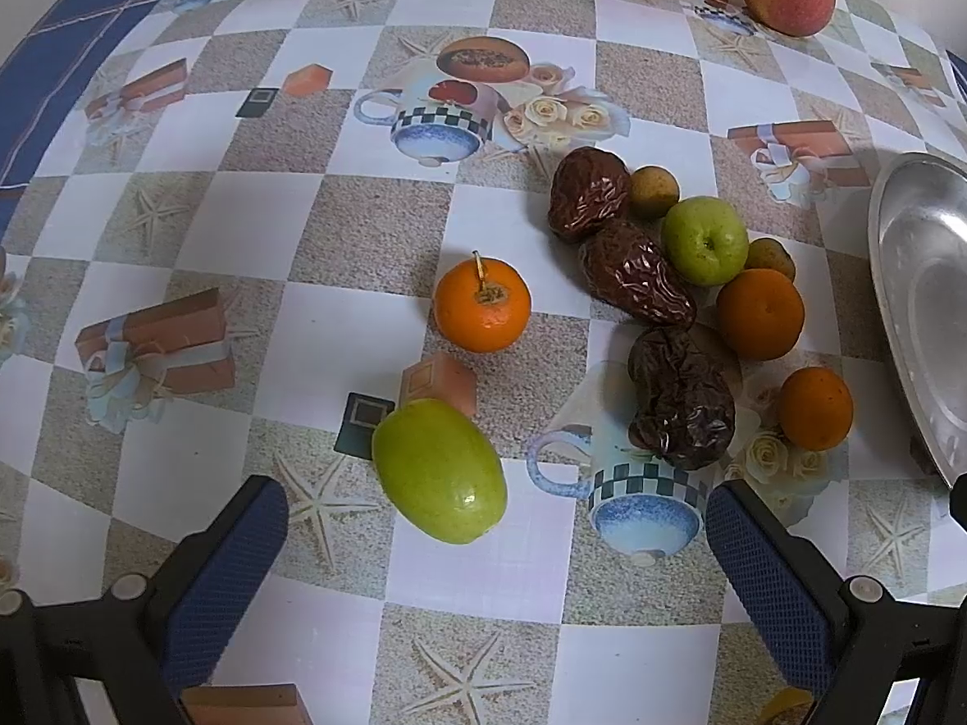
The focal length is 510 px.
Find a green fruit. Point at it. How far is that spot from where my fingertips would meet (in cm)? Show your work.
Where the fingertips would meet: at (491, 462), depth ≈ 13.1 cm
Green fruit: at (435, 463), depth ≈ 15.1 cm
Ahead = object depth − fingertip depth = 15.1 − 13.1 = 2.0 cm
Right of the fingertips ≈ -1.7 cm
Down from the fingertips ≈ 0.6 cm
Straight-line distance = √(ahead² + right² + down²) = √(2.0² + (-1.7)² + 0.6²) = 2.7 cm
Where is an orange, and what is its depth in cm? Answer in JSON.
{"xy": [759, 307], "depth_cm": 18.1}
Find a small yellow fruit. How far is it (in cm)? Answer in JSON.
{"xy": [654, 189], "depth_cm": 21.2}
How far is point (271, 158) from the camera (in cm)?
23.8
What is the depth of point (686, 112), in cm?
25.4
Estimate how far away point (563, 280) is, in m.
0.215
